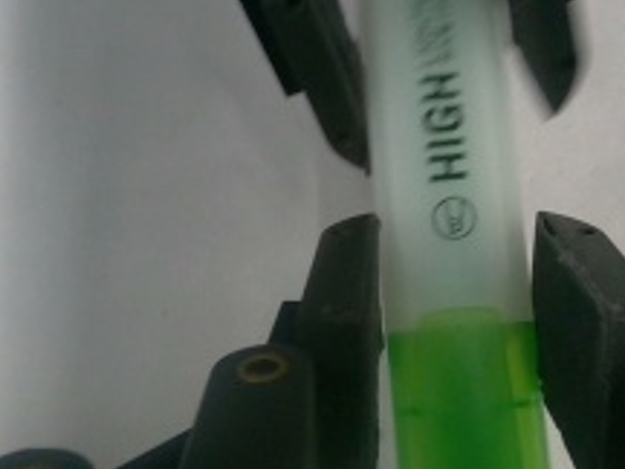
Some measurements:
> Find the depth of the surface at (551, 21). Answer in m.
0.085
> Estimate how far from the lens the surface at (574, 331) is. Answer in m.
0.072
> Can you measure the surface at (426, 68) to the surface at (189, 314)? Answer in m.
0.089
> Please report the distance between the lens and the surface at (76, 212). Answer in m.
0.159
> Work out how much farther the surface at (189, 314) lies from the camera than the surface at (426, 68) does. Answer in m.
0.066
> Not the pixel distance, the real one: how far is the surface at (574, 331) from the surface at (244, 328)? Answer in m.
0.091
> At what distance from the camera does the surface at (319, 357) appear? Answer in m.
0.073
